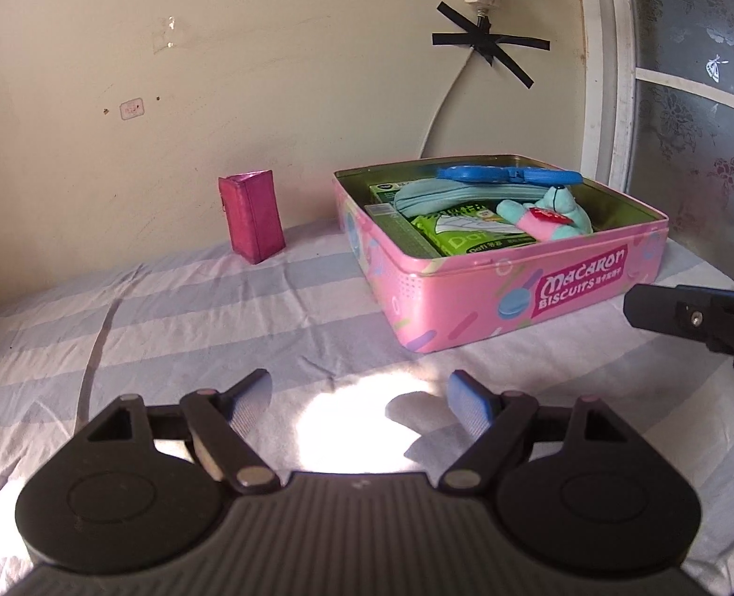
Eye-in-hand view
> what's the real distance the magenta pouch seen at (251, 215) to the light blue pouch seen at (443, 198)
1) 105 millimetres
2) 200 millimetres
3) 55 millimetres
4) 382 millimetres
2)
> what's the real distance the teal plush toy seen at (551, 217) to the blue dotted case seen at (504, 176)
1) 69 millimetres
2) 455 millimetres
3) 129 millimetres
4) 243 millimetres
1)
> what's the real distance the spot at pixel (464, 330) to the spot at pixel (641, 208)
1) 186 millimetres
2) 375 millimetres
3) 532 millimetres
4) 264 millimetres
4)
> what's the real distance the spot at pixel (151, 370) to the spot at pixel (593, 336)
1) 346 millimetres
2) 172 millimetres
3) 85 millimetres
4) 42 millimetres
1)
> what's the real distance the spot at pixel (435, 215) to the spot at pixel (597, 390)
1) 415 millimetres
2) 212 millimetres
2)
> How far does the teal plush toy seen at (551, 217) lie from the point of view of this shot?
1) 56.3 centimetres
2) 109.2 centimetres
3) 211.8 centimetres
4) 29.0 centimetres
4)
